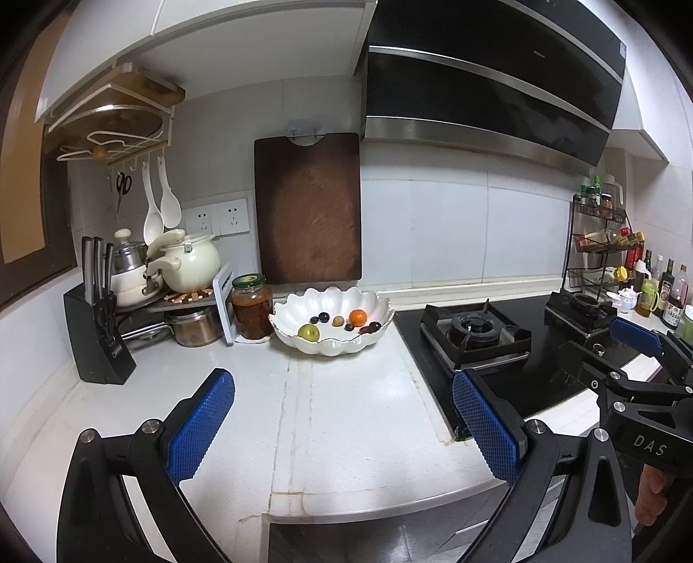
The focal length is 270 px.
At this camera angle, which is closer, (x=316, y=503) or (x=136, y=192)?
(x=316, y=503)

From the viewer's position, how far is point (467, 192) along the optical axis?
68.1 centimetres

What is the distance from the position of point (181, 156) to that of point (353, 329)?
2.210ft

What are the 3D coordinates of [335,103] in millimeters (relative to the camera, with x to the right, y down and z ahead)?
(-21, -498, 566)

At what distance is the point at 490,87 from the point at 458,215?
392mm

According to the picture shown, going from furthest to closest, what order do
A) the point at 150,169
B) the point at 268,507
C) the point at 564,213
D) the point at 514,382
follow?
the point at 564,213 → the point at 150,169 → the point at 514,382 → the point at 268,507

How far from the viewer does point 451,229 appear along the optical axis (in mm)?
720

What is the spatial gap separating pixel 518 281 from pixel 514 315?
20.9 cm

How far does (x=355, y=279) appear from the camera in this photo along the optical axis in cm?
71.6

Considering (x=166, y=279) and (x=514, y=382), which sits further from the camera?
(x=166, y=279)

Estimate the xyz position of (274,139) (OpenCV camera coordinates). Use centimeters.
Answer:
(-17.3, -38.8, 57.0)

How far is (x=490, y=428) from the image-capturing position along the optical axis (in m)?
0.073

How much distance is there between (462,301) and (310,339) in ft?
1.632

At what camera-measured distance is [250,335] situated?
615 millimetres

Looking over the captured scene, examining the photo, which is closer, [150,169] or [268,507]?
[268,507]

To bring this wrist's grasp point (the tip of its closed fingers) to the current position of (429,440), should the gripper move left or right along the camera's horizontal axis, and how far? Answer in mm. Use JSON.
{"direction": "right", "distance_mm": 125}

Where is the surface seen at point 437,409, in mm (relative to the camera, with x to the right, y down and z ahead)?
(153, 187, 389)

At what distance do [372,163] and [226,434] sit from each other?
2.245 feet

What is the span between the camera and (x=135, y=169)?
47.9 cm

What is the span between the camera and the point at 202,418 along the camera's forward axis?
79 mm

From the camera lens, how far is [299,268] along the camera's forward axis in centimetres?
69.5

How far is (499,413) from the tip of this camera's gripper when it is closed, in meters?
0.079

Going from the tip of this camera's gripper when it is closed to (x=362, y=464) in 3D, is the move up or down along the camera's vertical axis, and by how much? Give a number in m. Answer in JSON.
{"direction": "down", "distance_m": 0.193}

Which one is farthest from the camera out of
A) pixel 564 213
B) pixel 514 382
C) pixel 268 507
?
pixel 564 213

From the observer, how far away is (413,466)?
0.293 meters

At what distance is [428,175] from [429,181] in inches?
0.69

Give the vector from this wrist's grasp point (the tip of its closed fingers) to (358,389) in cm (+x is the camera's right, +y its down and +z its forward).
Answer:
(2.7, 13.4, 32.0)
